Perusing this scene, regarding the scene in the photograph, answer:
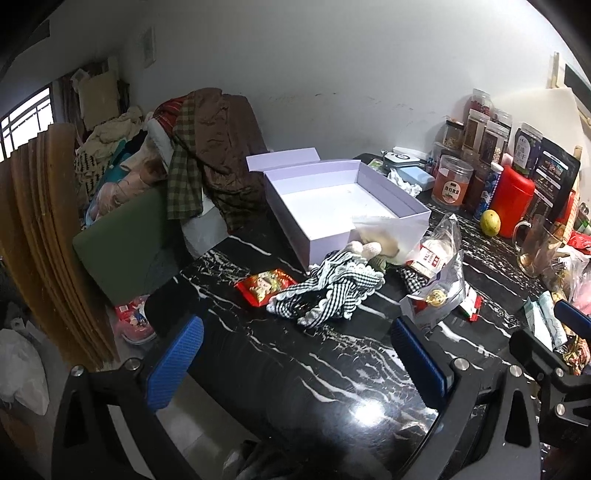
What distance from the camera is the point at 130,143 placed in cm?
120.9

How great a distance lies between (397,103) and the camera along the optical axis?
54.3cm

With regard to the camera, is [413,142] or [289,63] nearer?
[413,142]

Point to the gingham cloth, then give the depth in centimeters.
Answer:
(329, 292), 21.8 centimeters

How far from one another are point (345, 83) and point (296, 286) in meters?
0.72

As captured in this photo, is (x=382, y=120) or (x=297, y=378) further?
(x=382, y=120)

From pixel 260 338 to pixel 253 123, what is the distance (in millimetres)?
895

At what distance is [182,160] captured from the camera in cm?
65.4

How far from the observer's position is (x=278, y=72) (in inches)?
27.62

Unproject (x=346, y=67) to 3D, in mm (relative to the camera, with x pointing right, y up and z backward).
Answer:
(171, 606, -556)

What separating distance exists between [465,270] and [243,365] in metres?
0.36

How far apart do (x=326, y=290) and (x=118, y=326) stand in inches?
35.23

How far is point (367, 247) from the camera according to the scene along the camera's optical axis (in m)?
0.26

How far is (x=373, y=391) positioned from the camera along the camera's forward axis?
7.19 inches

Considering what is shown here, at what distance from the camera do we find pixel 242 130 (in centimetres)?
82.0

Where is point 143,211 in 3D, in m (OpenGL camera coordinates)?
(-0.645, 0.165, -0.802)

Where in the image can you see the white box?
(369,175)

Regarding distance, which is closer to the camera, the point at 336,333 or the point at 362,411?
the point at 362,411

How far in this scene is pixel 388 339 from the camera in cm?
22.6
